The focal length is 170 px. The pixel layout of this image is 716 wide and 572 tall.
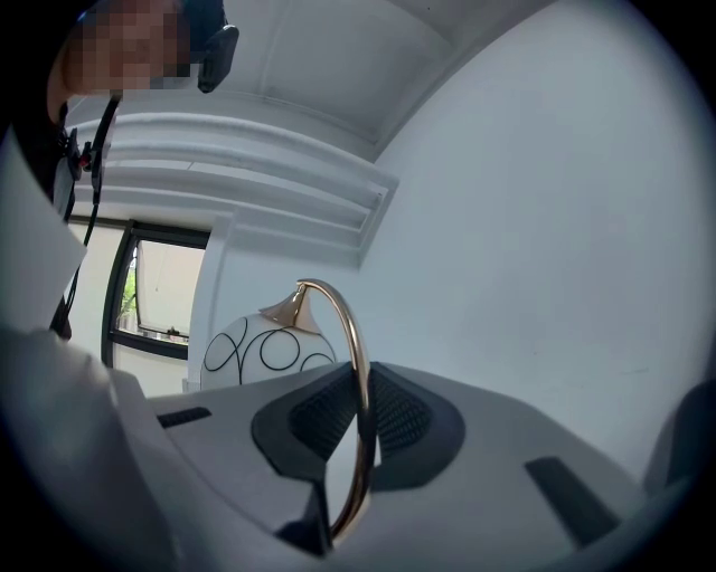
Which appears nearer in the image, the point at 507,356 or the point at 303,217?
the point at 507,356

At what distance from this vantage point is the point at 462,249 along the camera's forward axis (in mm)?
560

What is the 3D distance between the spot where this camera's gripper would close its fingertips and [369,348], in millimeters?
959

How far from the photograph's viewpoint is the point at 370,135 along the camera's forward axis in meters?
1.472

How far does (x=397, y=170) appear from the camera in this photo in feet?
3.351

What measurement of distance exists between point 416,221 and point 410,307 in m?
0.429

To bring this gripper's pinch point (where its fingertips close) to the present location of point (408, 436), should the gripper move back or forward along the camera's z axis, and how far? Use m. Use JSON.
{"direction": "back", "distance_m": 0.049}

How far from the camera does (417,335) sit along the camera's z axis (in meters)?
0.687

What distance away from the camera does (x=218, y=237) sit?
837 millimetres

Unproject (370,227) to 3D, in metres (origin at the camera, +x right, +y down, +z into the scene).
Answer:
(0.078, -0.405, 1.222)

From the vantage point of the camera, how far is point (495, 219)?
0.455 meters

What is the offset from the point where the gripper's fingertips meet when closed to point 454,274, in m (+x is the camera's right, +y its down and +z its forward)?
(0.356, -0.080, 0.471)

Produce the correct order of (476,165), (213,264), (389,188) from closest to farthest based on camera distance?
(476,165)
(213,264)
(389,188)

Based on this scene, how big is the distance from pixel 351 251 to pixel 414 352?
89.2 centimetres

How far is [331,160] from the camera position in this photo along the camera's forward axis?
33.87 inches

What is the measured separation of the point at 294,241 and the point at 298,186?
39.8cm

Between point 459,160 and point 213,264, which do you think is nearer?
point 459,160

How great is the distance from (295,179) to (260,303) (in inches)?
32.38

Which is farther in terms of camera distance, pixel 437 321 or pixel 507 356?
pixel 437 321

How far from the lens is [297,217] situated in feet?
3.826

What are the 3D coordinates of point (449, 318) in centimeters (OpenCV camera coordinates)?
(32.5, 13.7, 56.9)

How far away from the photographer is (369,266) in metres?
1.154

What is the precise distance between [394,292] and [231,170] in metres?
1.278

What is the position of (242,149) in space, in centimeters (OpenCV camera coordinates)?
(-69.9, -78.5, 72.2)

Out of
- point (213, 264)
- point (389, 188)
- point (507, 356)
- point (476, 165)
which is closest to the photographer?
point (507, 356)

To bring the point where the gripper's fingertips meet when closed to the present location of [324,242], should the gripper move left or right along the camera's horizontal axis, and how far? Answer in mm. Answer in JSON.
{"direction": "left", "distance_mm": 260}

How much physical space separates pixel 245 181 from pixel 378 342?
1.320 meters
